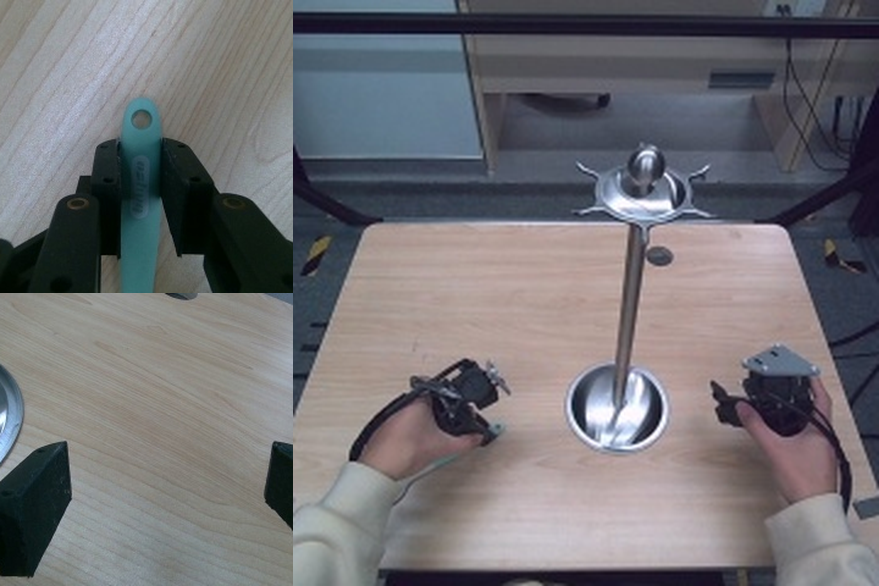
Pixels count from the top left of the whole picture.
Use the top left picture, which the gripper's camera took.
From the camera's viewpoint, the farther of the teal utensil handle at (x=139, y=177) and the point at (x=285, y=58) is the point at (x=285, y=58).
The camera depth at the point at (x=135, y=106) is 0.105 meters.
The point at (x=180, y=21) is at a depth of 0.109 meters.
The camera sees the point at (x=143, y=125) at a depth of 0.098 meters.
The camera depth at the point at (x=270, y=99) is 0.116 meters.
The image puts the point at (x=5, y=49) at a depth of 0.101 meters.
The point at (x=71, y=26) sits 0.104 meters from the camera.
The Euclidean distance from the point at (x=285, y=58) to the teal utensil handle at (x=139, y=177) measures 0.079 meters.
